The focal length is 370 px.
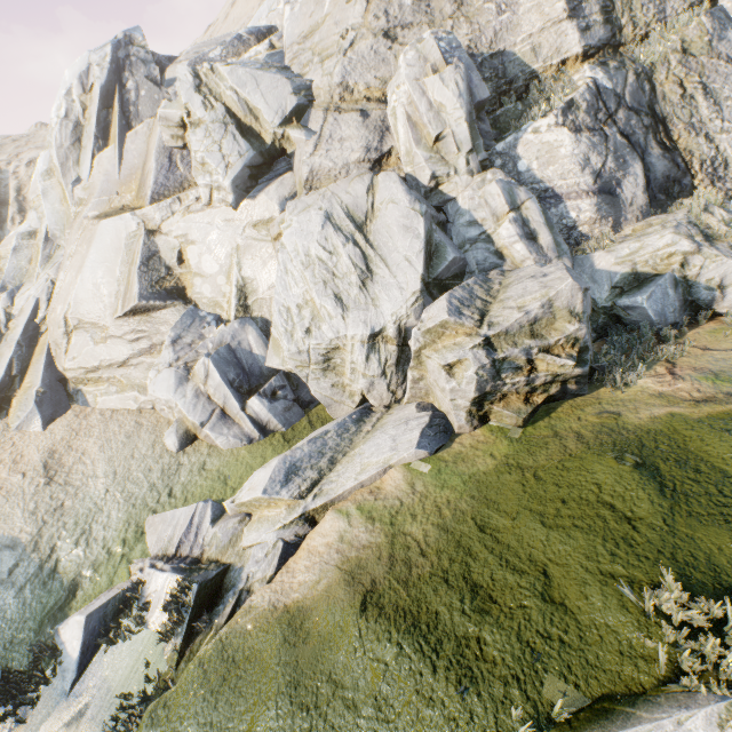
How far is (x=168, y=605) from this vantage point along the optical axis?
6547 mm

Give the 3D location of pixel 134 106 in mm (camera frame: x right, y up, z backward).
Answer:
(-9606, 10744, -15180)

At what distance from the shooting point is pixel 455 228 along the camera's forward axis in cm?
1007

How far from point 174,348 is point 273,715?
975 cm

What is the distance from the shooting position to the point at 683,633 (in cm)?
354

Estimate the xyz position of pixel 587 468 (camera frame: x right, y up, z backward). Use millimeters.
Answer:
(3449, -1595, -5703)

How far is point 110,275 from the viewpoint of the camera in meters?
13.3

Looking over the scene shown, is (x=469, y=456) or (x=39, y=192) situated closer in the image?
(x=469, y=456)

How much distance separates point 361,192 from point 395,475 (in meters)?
8.03

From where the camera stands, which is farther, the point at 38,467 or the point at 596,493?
the point at 38,467

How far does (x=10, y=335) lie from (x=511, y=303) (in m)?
18.4

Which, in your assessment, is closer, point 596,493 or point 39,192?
point 596,493

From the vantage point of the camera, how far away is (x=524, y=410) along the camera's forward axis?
23.3ft

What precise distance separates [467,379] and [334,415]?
13.8ft

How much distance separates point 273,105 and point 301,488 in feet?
39.3

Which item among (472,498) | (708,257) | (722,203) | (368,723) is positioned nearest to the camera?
(368,723)

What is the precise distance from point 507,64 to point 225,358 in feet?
39.0

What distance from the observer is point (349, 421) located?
8875 millimetres

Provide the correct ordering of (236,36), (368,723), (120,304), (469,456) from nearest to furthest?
(368,723), (469,456), (120,304), (236,36)

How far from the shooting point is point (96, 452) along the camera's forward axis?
1110 cm

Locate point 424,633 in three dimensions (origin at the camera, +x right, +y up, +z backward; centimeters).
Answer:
(72, -328, -449)

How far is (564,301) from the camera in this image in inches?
261

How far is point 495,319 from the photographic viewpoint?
6996 mm
